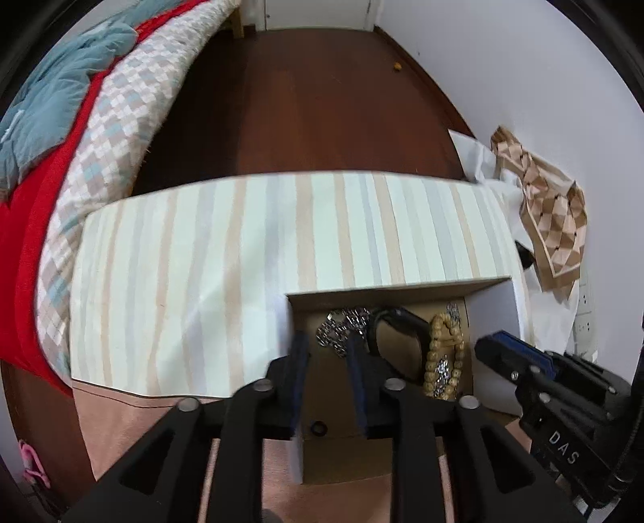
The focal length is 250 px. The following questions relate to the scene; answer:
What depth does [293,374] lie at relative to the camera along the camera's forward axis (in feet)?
0.292

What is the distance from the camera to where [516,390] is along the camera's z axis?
3.88 inches

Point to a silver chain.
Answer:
(342,326)

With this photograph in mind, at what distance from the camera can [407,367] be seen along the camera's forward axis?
0.651 ft

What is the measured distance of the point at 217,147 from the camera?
0.781 meters

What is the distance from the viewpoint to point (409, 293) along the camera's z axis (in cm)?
16.4

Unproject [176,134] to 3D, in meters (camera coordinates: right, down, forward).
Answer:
(-0.621, -0.584, 0.785)

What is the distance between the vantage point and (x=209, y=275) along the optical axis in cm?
20.2

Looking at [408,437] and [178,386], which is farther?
[178,386]

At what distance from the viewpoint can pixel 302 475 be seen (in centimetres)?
11.0

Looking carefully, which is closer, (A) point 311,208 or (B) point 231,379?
(B) point 231,379

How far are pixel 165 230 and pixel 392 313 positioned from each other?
9.07 inches

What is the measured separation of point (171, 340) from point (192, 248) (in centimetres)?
8.9

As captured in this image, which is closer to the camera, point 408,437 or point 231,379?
point 408,437

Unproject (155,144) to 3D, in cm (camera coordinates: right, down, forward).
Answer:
(-72.3, -55.3, 76.5)

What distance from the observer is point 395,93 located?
0.969 metres

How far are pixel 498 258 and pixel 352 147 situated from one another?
2.440 feet

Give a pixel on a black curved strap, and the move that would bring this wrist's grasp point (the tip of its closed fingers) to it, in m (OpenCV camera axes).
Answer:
(402, 322), offset (0.061, 0.003, 0.050)

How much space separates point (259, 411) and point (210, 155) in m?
0.936
